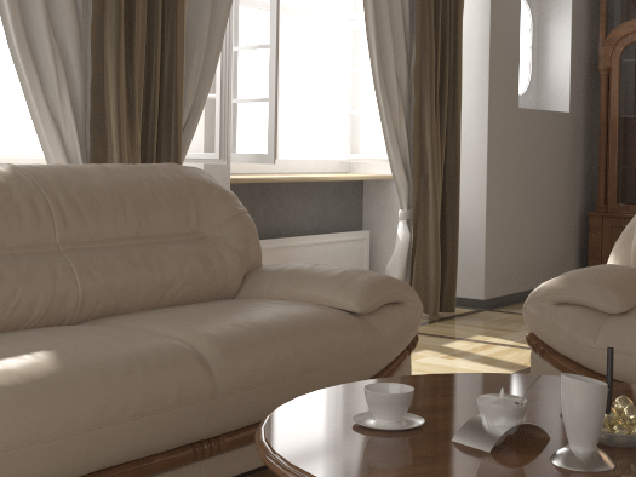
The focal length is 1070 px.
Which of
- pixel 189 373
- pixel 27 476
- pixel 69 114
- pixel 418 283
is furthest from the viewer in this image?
pixel 418 283

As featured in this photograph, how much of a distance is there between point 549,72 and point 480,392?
533 cm

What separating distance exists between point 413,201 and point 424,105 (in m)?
0.54

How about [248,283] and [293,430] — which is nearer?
[293,430]

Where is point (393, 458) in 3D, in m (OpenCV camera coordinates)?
(0.14, 0.40, 2.01)

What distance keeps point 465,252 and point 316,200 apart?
97 centimetres

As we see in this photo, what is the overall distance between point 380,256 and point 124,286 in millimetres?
3914

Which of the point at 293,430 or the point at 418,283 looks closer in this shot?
the point at 293,430

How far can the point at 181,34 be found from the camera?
14.4 feet

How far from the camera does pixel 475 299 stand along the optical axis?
659 centimetres

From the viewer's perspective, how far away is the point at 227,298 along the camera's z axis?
3.62 m

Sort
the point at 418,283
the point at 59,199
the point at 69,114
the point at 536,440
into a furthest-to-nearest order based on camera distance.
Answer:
the point at 418,283, the point at 69,114, the point at 59,199, the point at 536,440

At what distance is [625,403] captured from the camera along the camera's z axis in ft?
7.16

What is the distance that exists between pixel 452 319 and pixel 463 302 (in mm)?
476

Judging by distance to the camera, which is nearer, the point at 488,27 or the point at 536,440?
the point at 536,440

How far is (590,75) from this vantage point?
7.70 metres

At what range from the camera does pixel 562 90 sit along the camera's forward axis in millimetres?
7455

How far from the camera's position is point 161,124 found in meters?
4.41

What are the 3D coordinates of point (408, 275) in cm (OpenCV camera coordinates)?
(52, 21, 617)

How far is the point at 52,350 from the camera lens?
2530 mm

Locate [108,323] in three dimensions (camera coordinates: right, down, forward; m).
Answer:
(-0.59, 0.24, 3.03)

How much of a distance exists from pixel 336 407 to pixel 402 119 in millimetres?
3772

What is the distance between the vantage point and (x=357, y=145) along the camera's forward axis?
23.1 feet
